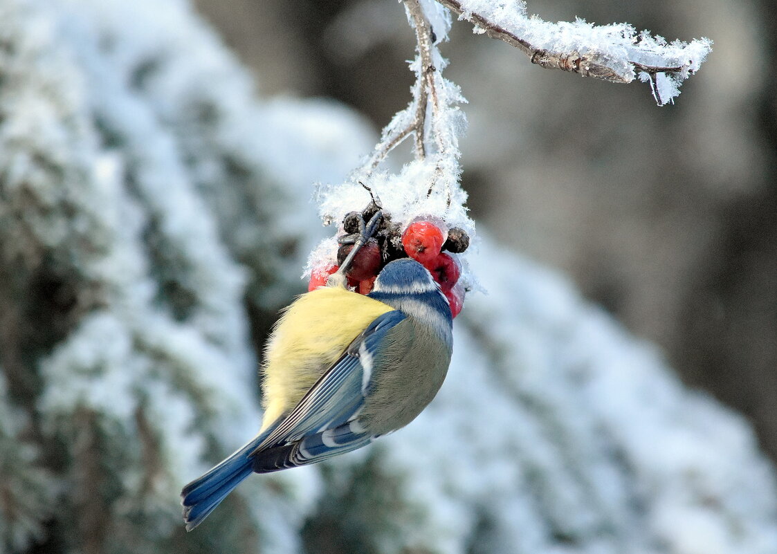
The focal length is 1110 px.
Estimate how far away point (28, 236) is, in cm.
32.5
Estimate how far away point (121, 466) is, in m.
0.318
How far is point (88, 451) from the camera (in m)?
0.317
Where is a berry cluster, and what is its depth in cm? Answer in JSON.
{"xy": [395, 247], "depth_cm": 28.6}
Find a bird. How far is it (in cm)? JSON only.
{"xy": [340, 375], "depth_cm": 29.9}
